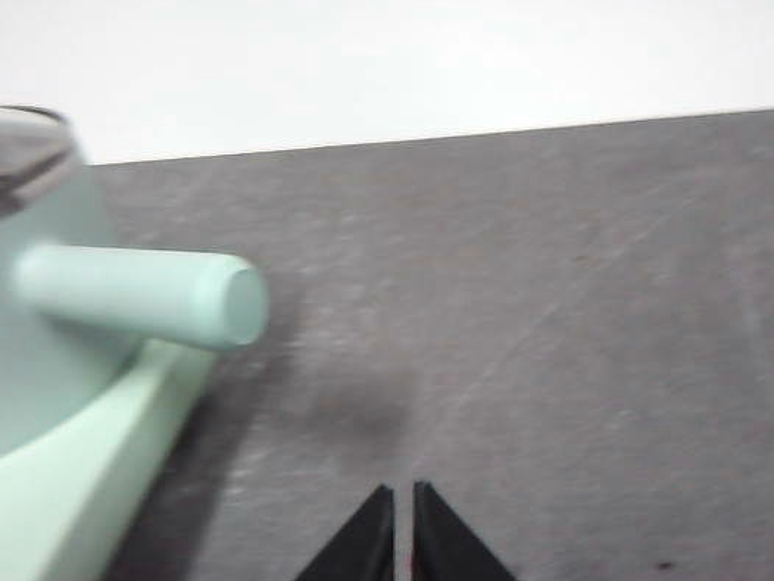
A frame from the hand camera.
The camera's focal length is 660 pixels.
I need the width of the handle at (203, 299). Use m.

about 0.027 m

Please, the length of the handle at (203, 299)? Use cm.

about 8.7 cm

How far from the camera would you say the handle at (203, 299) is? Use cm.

about 19.6 cm

